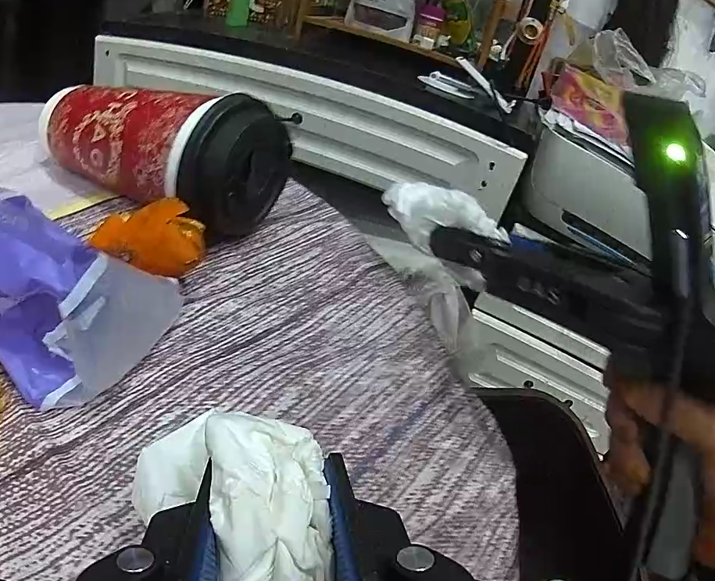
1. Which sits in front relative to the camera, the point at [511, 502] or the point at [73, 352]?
The point at [73, 352]
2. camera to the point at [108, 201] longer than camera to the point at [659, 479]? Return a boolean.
True
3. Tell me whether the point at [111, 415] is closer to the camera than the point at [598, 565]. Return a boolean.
True
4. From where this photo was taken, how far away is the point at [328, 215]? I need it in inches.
About 13.5 inches
